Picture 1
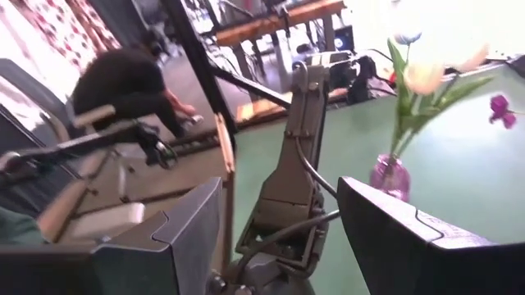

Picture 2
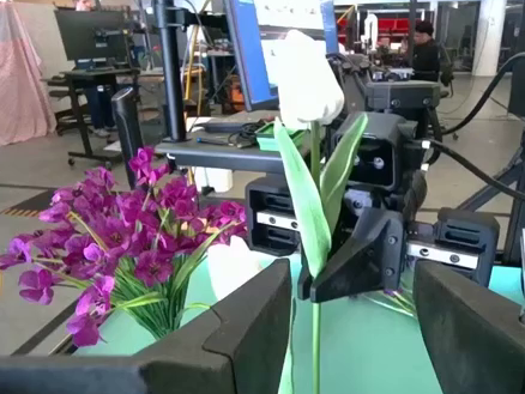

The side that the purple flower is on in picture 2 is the left.
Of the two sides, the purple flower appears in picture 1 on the right.
